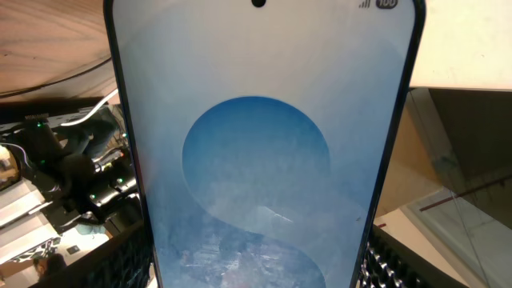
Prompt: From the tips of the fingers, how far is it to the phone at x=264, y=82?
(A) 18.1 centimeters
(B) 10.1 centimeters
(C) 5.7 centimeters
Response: (C)

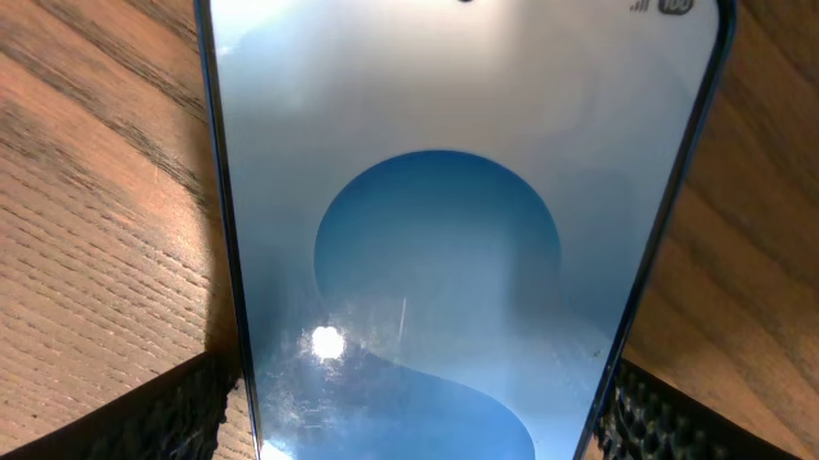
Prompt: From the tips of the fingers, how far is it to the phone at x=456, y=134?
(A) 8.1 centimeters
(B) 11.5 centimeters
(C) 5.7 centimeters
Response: (C)

